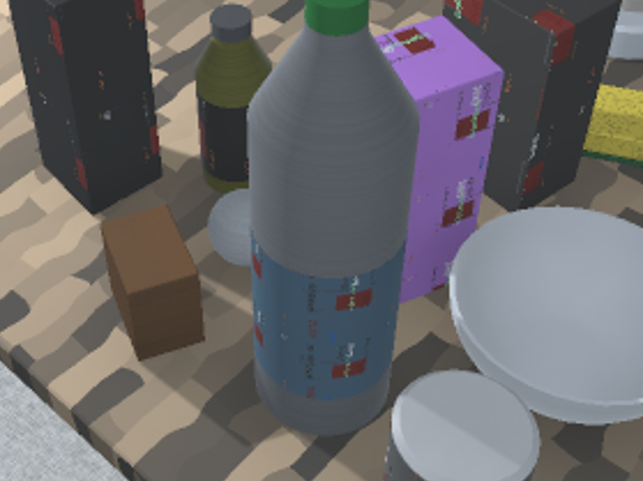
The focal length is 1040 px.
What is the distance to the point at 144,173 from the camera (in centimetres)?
82.0

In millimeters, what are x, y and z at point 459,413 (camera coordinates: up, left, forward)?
(-88, -69, 575)

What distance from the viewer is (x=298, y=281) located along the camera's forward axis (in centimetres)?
58.0

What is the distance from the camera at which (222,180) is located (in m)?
0.818

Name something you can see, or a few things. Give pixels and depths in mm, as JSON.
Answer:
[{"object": "block", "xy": [153, 281], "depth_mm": 672}, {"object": "bottle", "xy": [229, 95], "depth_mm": 751}, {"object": "box", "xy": [540, 65], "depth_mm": 719}]

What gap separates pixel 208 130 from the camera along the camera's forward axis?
78.5 cm

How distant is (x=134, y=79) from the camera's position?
74.9cm

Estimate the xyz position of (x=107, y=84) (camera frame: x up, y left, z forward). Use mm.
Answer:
(112, 154, 732)

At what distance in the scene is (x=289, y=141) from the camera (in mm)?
515

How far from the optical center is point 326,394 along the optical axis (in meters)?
0.654

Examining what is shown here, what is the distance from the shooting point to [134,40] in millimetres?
725
